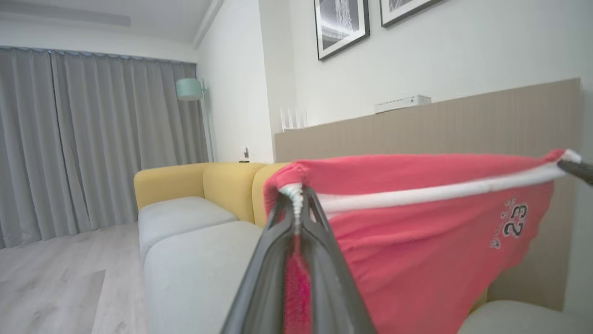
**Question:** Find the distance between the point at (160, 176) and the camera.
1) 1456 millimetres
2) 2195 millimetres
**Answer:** 2

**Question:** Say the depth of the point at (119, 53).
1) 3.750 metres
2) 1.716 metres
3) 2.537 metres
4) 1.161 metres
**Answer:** 3

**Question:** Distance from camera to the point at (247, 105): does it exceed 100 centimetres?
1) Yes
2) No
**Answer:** 1

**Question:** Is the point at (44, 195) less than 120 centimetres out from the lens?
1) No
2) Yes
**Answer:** 1

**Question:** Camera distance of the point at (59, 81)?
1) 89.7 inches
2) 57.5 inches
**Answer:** 1

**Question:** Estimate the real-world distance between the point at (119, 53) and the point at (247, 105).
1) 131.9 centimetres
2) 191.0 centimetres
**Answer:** 2

